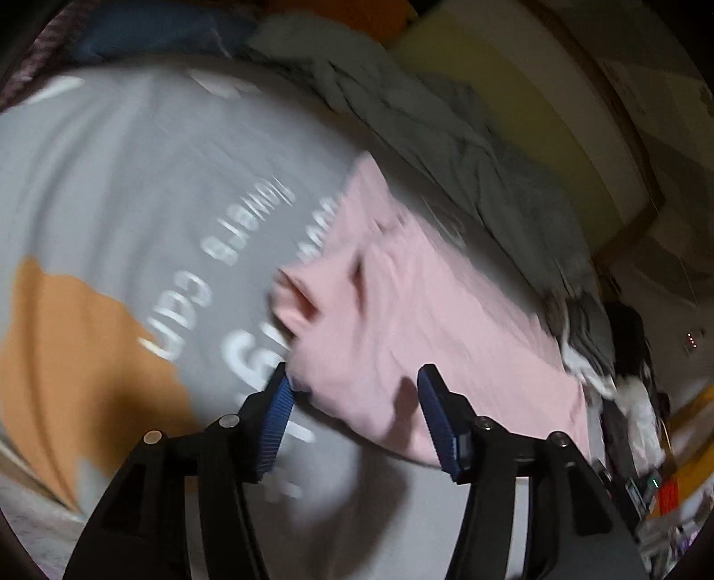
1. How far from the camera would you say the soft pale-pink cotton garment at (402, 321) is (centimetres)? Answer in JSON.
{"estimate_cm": 16.4}
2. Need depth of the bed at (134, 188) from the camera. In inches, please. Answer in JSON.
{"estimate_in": 4.2}
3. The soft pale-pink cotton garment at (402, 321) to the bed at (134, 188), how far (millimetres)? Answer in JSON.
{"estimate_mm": 178}
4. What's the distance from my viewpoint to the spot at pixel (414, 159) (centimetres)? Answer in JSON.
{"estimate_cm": 54.4}
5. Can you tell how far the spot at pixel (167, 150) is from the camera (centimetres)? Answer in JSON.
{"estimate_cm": 13.5}
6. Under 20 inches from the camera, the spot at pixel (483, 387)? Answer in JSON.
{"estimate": true}
